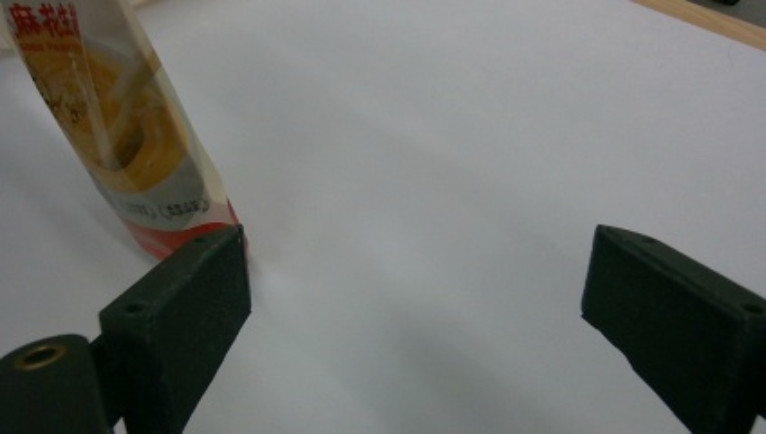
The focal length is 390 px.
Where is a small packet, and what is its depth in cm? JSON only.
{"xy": [84, 47], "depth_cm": 10.3}
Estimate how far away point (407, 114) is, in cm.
22.5
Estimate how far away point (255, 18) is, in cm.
27.4
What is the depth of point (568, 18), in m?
0.294
